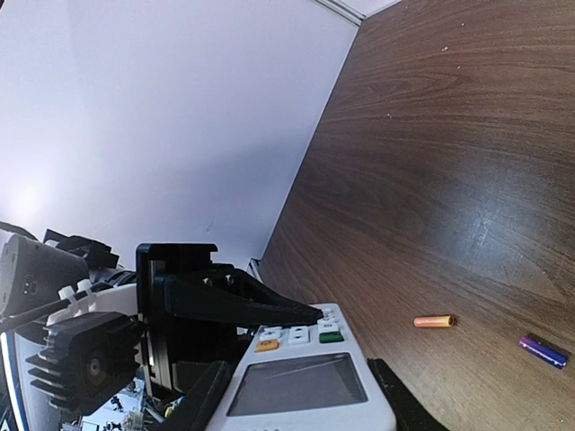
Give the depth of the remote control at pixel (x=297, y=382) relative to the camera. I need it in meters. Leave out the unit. 0.079
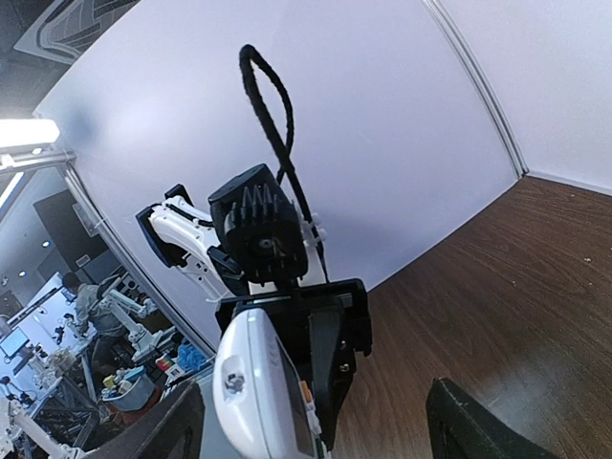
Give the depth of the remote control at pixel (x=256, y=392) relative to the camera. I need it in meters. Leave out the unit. 0.067
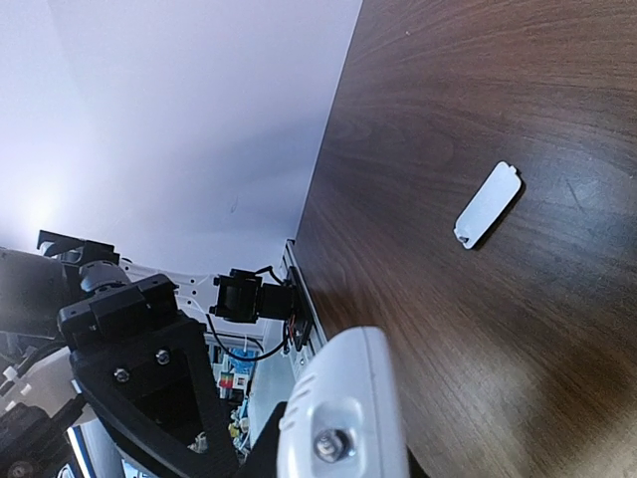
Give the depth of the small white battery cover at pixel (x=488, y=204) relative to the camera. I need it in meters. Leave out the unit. 0.200
